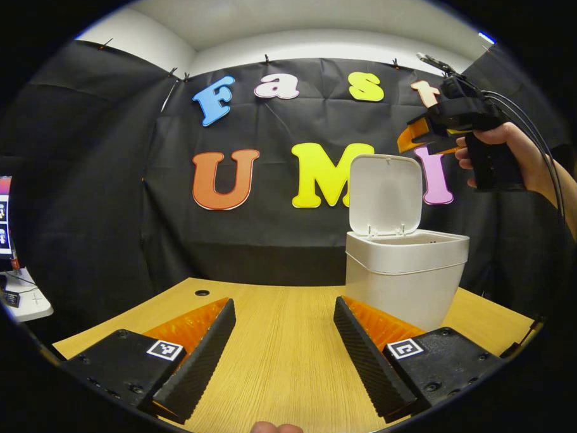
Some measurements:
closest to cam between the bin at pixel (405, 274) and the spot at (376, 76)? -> Comparing the bin at pixel (405, 274) and the spot at (376, 76), the smaller distance from the camera belongs to the bin at pixel (405, 274).
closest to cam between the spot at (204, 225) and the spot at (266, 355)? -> Comparing the spot at (204, 225) and the spot at (266, 355), the smaller distance from the camera belongs to the spot at (266, 355).
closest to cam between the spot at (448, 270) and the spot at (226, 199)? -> Comparing the spot at (448, 270) and the spot at (226, 199), the smaller distance from the camera belongs to the spot at (448, 270).
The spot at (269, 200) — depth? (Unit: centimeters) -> The picture puts the spot at (269, 200) at a depth of 76.5 centimetres.
